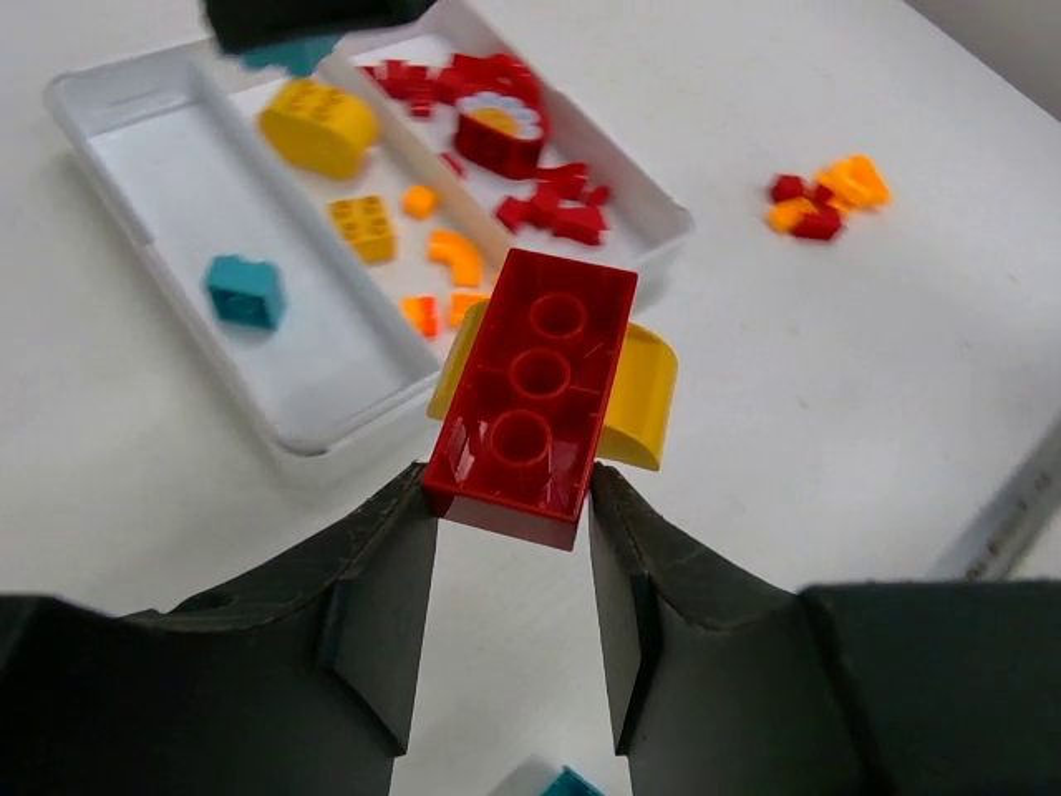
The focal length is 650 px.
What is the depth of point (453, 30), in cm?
46.5
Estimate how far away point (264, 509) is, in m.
0.306
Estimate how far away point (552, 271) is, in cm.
15.4
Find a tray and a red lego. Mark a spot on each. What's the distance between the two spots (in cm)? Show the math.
Tray: pixel (196, 189), depth ≈ 37.2 cm
Red lego: pixel (509, 465), depth ≈ 12.9 cm
Gap across the image ≈ 23.5 cm
Depth gap = 37.2 − 12.9 = 24.3 cm
Straight-line distance = √(gap across the image² + depth gap²) = √(23.5² + 24.3²) = 33.8 cm
